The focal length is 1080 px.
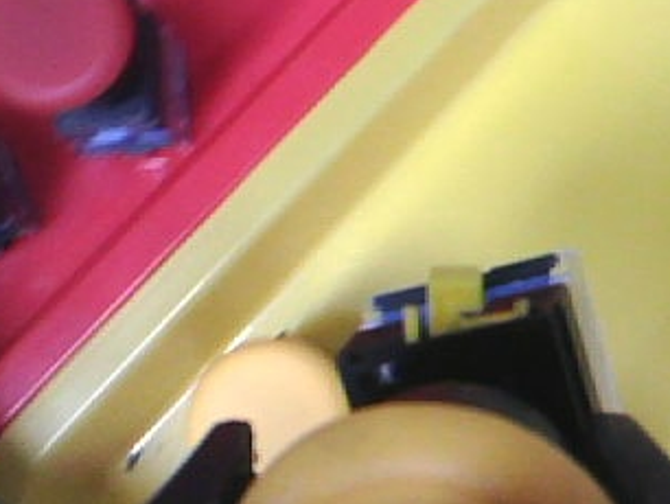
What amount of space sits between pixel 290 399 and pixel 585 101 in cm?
14.0

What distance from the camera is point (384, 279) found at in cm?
32.5

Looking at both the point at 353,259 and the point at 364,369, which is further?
the point at 353,259

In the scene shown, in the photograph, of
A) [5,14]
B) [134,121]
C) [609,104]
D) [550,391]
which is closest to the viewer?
[550,391]

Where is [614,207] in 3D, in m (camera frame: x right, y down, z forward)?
(0.084, -0.013, 0.319)

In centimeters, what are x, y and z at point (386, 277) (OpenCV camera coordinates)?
(1.6, 0.8, 32.5)

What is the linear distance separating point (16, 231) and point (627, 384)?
0.184 meters

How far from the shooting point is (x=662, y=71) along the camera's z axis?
322 millimetres

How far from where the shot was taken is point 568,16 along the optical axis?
12.90 inches

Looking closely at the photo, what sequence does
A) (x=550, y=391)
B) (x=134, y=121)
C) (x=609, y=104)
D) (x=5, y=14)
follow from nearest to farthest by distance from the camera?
1. (x=550, y=391)
2. (x=5, y=14)
3. (x=134, y=121)
4. (x=609, y=104)

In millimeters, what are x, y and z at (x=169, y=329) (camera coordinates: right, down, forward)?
(-45, 21, 304)

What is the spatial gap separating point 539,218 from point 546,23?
2.41 inches

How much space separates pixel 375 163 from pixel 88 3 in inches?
3.80

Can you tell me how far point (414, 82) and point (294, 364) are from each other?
0.100 meters

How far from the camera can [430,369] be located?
4.74 inches

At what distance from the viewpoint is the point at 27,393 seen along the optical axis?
30.2 cm

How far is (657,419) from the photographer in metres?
0.311

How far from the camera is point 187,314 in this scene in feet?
0.999

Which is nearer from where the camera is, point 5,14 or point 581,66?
point 5,14

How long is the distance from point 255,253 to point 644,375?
119 mm

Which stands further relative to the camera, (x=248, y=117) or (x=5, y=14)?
(x=248, y=117)

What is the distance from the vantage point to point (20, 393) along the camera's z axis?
30.2 centimetres

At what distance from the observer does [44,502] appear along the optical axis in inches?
12.00
